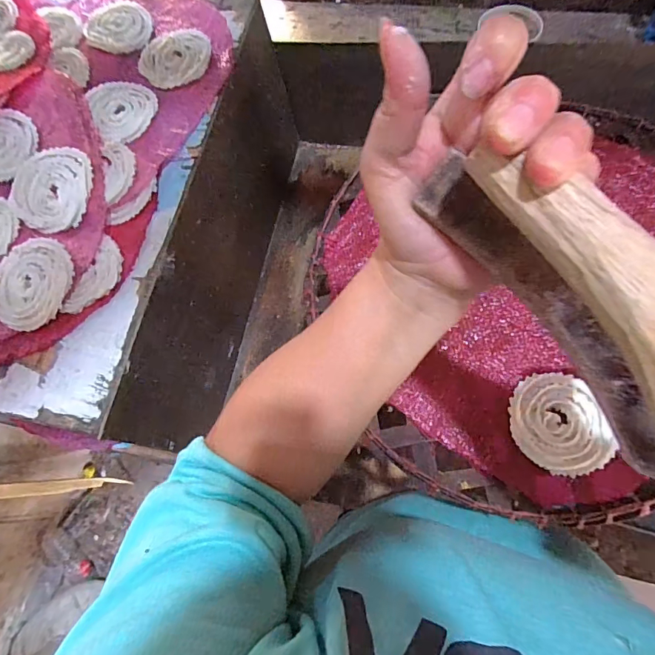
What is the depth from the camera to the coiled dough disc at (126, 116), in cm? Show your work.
Opposite edges: (88, 104), (158, 104)
Actual size across the view ≈ 7.5 cm
Size in the image = 158 - 88 = 70 px
Focal length ≈ 440 px
Distance = focal length · actual size / size in the image = 440 · 7.5 / 70 = 47.1 cm
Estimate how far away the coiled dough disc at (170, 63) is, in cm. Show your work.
Opposite edges: (138, 61), (210, 61)
Actual size across the view ≈ 8.1 cm
Size in the image = 210 - 138 = 72 px
Distance = focal length · actual size / size in the image = 440 · 8.1 / 72 = 49.5 cm
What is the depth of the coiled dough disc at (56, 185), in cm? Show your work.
Opposite edges: (51, 148), (51, 234)
Actual size across the view ≈ 8.4 cm
Size in the image = 234 - 148 = 86 px
Distance = focal length · actual size / size in the image = 440 · 8.4 / 86 = 43.0 cm
